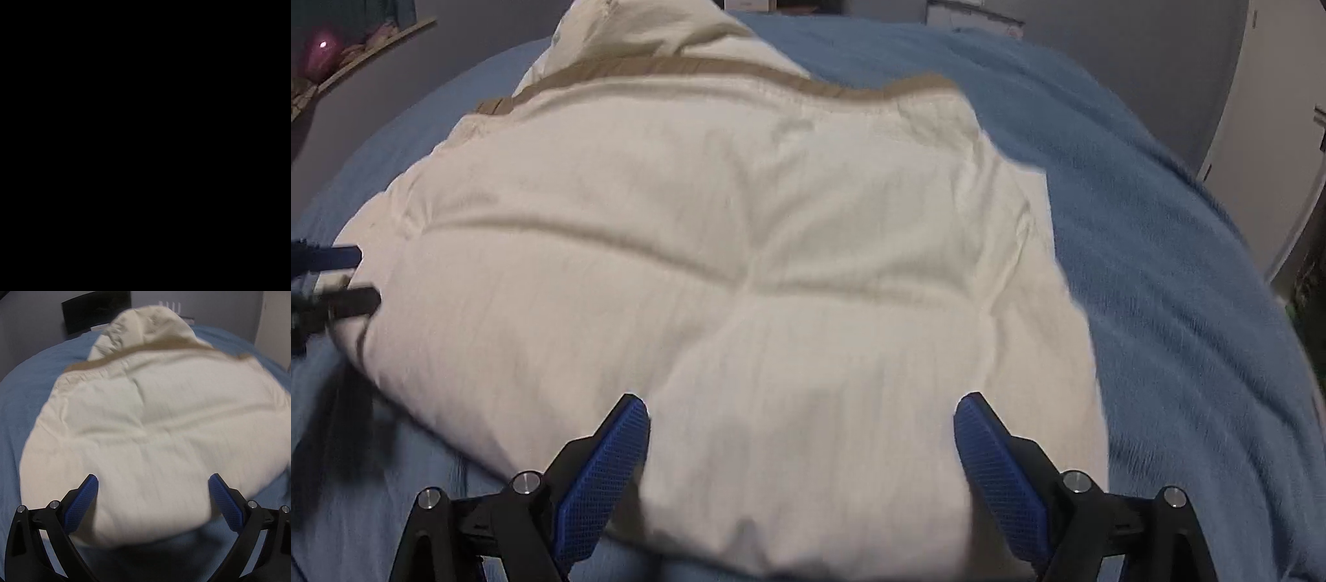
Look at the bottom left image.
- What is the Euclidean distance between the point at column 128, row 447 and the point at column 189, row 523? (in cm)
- 8.9 centimeters.
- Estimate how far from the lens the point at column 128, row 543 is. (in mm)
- 90 millimeters.
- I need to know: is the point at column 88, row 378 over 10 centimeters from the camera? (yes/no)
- Yes.
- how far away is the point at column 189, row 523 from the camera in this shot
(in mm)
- 92 millimeters.
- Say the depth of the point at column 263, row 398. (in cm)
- 14.6 centimeters.
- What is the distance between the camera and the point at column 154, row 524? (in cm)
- 9.4 centimeters.
